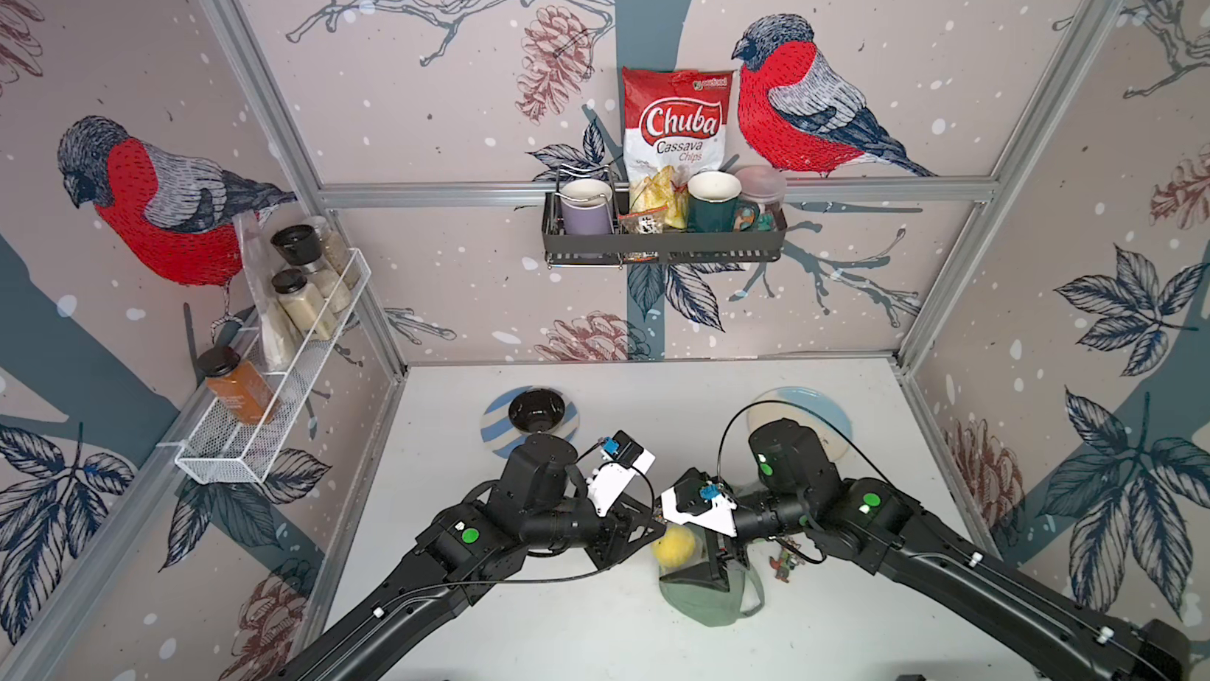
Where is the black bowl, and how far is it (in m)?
(530, 404), 1.076 m
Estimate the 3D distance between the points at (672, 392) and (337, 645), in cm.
85.2
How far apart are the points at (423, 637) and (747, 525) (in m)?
0.347
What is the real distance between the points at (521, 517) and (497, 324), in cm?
76.9
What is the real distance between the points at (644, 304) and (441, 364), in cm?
50.1
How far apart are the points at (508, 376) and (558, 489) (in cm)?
73.7
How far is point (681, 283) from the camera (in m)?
1.160
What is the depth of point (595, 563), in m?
0.606
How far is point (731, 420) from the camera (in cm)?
58.2
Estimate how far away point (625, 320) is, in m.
1.215
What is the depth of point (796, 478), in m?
0.556
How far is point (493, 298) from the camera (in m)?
1.153
